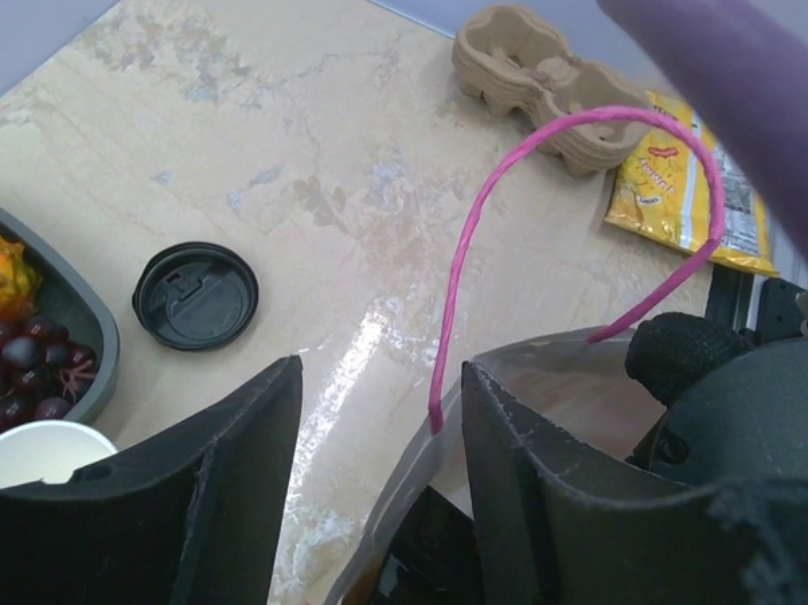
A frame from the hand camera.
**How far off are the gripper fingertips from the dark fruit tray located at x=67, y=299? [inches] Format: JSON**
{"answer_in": 13.9}

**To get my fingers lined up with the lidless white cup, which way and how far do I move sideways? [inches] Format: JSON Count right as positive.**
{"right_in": -7.6}

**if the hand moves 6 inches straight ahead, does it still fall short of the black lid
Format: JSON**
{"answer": true}

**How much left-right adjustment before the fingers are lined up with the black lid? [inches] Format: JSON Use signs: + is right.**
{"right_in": -6.5}

